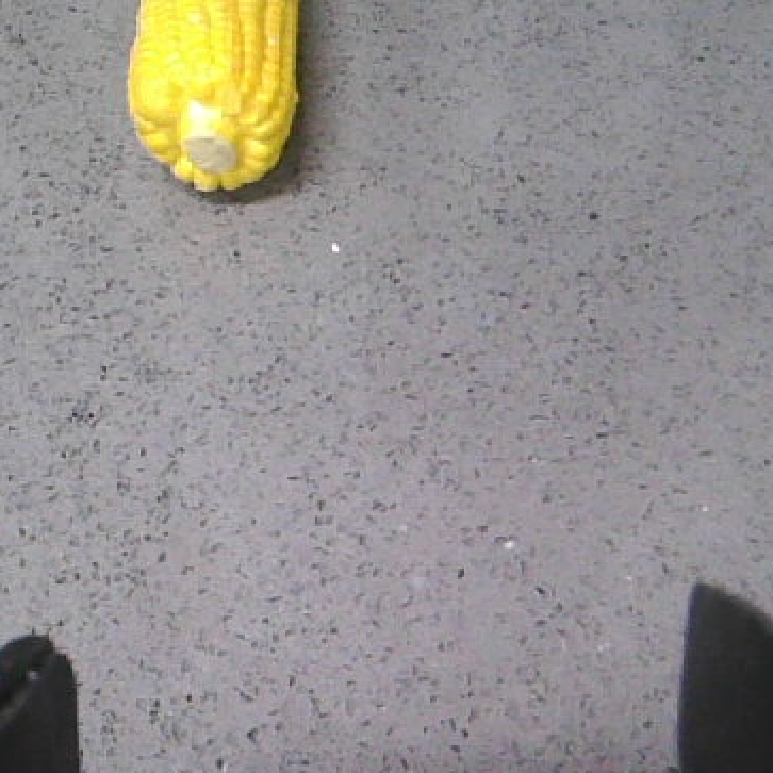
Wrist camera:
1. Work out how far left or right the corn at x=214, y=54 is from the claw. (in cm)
Left: 4.9 cm.
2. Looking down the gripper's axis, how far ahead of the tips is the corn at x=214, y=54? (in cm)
About 22.6 cm.
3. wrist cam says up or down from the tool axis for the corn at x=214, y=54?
Up.
